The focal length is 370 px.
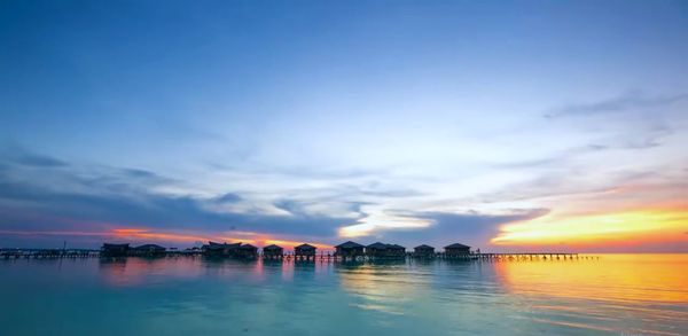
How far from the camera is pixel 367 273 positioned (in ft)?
165

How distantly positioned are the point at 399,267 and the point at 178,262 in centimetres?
4416

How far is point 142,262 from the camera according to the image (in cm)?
6994

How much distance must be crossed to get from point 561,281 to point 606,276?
12213 millimetres

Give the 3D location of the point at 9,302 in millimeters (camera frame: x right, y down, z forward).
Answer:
(-20292, 8145, 22703)

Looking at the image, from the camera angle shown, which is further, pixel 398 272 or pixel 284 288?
pixel 398 272

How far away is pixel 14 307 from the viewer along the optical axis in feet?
69.0

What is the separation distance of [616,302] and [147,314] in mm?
29018

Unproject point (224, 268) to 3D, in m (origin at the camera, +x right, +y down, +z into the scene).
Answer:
(-17.93, 15.10, 55.97)

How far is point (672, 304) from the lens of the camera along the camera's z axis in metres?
24.5

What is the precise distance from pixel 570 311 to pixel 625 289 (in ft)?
53.9

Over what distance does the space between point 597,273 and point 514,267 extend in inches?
778

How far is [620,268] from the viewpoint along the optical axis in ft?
224

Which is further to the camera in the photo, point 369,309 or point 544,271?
point 544,271

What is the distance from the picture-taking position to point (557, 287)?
34.2m

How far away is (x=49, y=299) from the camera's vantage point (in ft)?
79.4

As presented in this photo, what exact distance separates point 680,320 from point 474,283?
1895 centimetres

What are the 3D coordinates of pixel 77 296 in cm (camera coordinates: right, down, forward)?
(-1836, 884, 2575)

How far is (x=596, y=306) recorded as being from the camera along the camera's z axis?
22.9 metres

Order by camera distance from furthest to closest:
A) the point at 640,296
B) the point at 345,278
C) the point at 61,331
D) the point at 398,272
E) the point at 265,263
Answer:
the point at 265,263 > the point at 398,272 > the point at 345,278 > the point at 640,296 > the point at 61,331

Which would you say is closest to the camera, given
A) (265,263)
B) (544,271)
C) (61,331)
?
(61,331)

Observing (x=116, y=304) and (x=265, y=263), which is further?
(x=265, y=263)

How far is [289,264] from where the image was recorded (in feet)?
252
